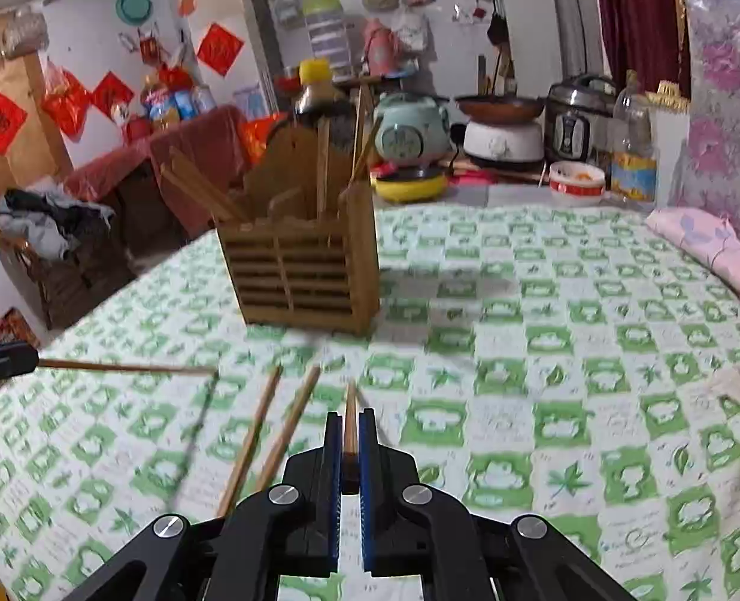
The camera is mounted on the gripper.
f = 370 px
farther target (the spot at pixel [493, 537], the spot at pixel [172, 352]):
The spot at pixel [172, 352]
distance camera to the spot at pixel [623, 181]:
23.4 in
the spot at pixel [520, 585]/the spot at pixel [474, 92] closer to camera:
The spot at pixel [520, 585]
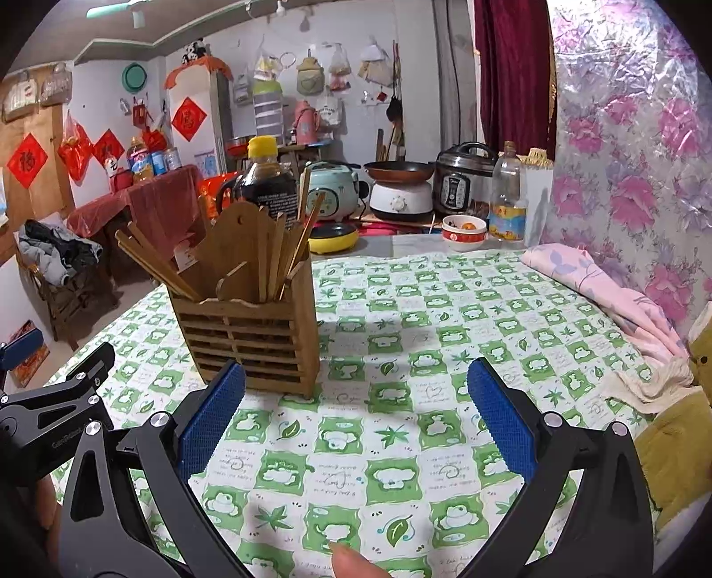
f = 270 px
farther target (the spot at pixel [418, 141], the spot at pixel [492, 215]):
The spot at pixel [418, 141]
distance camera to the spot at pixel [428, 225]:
35.5 in
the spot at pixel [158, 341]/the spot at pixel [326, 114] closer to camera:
The spot at pixel [158, 341]
